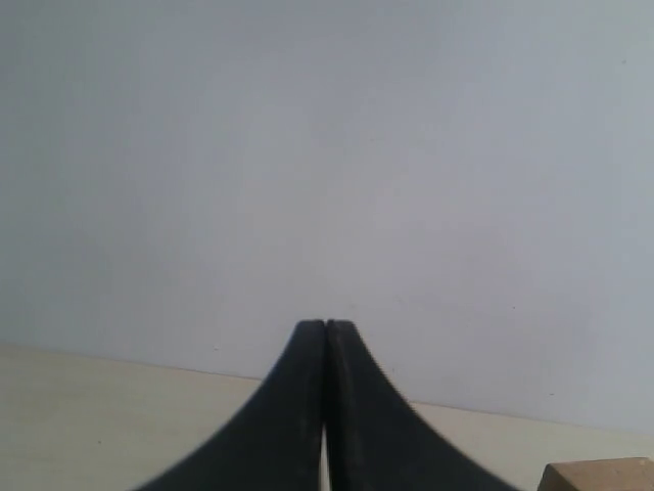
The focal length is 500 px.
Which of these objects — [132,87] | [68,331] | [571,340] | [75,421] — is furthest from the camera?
[571,340]

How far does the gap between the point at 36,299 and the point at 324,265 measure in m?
0.375

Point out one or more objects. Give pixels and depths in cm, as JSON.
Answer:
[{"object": "box", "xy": [603, 475], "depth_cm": 43.8}]

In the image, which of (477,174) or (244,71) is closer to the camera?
(244,71)

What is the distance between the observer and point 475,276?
2.331ft

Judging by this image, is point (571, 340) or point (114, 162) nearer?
point (114, 162)

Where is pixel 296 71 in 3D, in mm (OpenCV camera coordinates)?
(-35, -190, 630)

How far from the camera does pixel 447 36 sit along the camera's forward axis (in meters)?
0.634

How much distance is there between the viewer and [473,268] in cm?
70.7

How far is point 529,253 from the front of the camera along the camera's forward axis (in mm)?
710

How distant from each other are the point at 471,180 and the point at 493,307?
188 mm

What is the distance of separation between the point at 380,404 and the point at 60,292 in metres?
0.678

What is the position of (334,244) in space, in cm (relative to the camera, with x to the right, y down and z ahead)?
(1.3, 3.0, 68.2)

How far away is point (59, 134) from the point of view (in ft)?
2.044

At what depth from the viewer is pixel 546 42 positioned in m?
0.648

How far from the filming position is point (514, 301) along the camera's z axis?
723 mm

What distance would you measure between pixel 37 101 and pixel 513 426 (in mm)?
768

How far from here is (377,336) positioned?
715 millimetres
